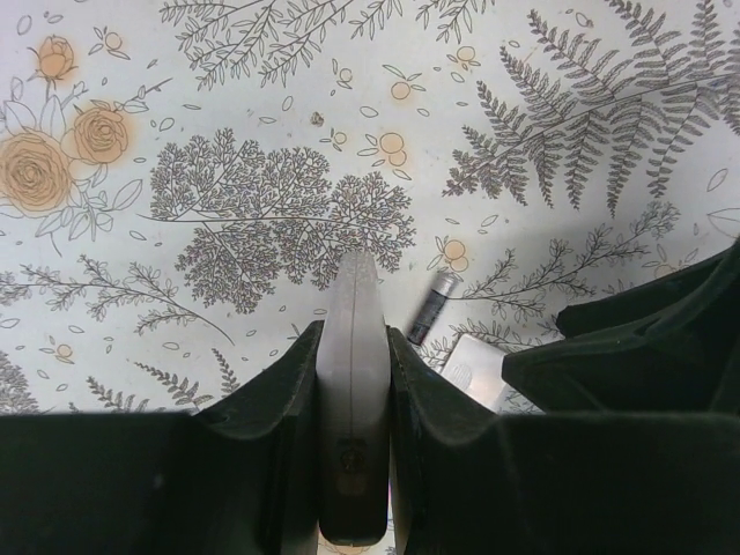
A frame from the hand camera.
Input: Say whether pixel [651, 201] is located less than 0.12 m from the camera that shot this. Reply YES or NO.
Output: NO
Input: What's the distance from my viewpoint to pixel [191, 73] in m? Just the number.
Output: 0.212
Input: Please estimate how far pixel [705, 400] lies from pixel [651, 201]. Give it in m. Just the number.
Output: 0.126
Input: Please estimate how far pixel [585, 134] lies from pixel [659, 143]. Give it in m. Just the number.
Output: 0.035
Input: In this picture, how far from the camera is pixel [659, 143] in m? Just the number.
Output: 0.212
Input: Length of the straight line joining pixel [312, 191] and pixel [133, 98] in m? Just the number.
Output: 0.096
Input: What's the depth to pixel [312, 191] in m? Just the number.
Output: 0.221
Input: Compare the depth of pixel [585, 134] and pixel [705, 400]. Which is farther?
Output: pixel [585, 134]
